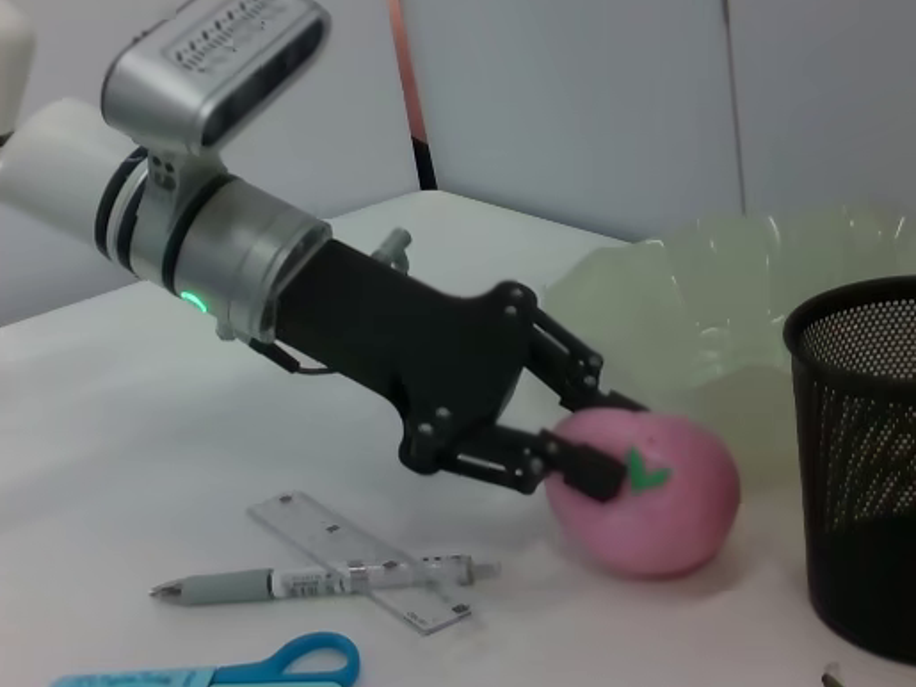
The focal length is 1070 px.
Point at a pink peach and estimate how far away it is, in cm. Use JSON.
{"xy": [662, 502], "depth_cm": 39.3}
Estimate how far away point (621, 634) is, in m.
0.392
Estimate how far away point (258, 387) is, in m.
0.669
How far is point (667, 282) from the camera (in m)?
0.609
